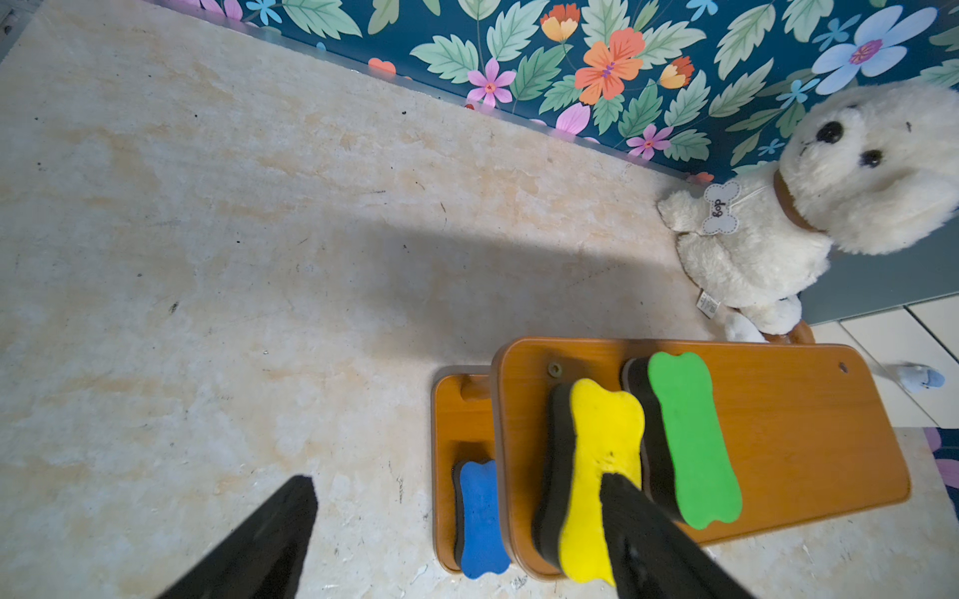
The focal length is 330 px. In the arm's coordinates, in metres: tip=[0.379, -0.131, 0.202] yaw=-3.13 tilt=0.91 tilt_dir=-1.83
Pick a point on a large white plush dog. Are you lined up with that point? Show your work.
Large white plush dog: pixel (860, 188)
Spot straight below the gripper: (387, 465)
Offset right in the image ~ 0.357 m
Offset up in the image ~ 0.200 m
Image right, in the arm's axes = (cos(yaw), sin(yaw)) = (cos(-3.13), sin(-3.13)) = (-1.000, -0.012)
Image up, in the arm's axes = (-sin(yaw), cos(yaw)) = (0.012, -1.000)
Move = offset right * image right + offset up * image up = 0.357 * (-1.000, -0.012) + 0.200 * (0.012, -1.000) = (-0.355, -0.204) m
Target = tip + move = (0.379, -0.131) + (-0.355, -0.204) = (0.024, -0.335) m
Length of the move = sqrt((-0.355)**2 + (-0.204)**2) = 0.409 m
Lined up (within 0.02 m)? 0.409 >= 0.02, so no
